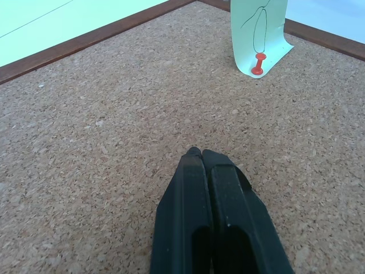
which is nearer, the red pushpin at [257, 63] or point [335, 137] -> point [335, 137]
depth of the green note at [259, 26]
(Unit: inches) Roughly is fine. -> 6
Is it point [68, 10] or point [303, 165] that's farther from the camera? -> point [68, 10]
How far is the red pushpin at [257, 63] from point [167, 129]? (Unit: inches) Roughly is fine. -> 3
